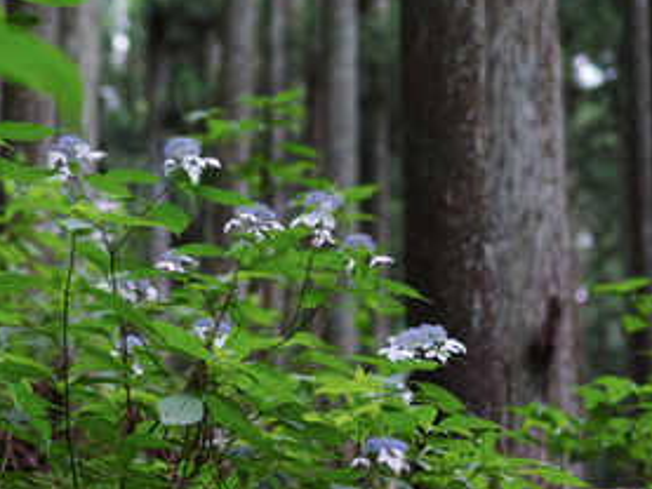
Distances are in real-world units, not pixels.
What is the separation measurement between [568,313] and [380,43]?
1373 centimetres

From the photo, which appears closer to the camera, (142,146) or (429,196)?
(429,196)

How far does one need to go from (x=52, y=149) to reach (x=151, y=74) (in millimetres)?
17626

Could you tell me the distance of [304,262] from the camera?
2238mm

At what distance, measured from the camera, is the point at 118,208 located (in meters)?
2.29

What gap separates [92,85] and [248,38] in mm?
4405

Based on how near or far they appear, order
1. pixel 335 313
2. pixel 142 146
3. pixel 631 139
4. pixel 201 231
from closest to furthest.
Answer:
pixel 335 313, pixel 631 139, pixel 201 231, pixel 142 146

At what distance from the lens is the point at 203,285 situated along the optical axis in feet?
7.60

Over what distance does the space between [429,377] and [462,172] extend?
0.81 metres

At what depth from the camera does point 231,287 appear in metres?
2.16

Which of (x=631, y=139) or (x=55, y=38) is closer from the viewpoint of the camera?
(x=55, y=38)

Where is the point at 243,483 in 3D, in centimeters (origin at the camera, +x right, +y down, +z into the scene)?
(-18, 52, 226)

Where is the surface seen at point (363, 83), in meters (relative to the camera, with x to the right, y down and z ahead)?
(0.69, -3.09, 19.72)

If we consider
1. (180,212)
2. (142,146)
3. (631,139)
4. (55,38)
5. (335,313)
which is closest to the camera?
(180,212)

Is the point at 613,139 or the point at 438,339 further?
the point at 613,139

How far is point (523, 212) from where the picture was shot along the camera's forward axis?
194 inches

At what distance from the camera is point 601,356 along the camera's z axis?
79.4ft

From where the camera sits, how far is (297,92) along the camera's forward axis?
14.1ft

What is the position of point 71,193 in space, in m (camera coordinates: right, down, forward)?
(-0.62, -0.12, 2.44)

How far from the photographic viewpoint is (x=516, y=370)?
4537 millimetres

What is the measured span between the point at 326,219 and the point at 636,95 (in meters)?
11.1

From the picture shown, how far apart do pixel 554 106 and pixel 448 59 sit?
110 cm

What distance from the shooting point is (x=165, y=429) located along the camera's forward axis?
7.47ft
